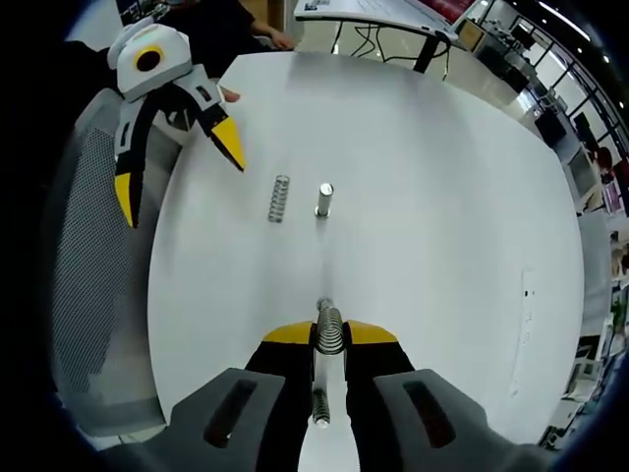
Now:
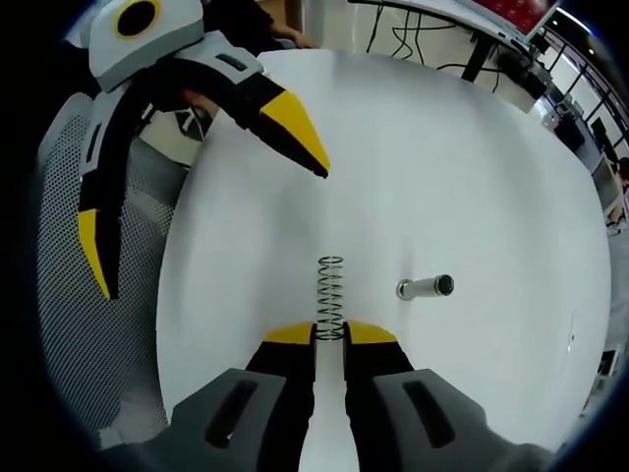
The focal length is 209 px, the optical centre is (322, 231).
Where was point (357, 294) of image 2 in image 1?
[287, 221]
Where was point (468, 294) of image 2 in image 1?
[379, 228]
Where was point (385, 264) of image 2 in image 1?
[308, 202]
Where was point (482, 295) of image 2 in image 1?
[394, 231]
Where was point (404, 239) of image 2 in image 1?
[323, 186]
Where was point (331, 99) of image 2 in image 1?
[285, 96]
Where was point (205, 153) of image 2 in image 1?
[193, 137]
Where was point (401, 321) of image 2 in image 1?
[319, 241]
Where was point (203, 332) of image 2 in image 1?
[185, 255]
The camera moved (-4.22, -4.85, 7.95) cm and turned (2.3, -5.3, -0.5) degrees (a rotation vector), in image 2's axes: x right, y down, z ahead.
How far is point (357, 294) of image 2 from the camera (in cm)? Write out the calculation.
Match in image 1: (287, 221)
Lens distortion: small
Without the rotation = (287, 221) rotated by (-2.3, 5.3, 0.5) degrees = (307, 229)
Shift in y = 229 − 294 = -65 px
Pixels from centre = 229 − 231 = -2 px
Depth = (focal length × move down − pixels from centre × move ahead) ÷ shift = (209 × (-4.85) − (-2) × 7.95) ÷ (-65) = (-1013.65 − (-15.9)) ÷ (-65) = -997.75 ÷ (-65) = 15.3 cm
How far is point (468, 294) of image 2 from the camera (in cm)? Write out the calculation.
Match in image 1: (379, 228)
Lens distortion: too large to triangulate
Estimated depth ≈ 14.3 cm
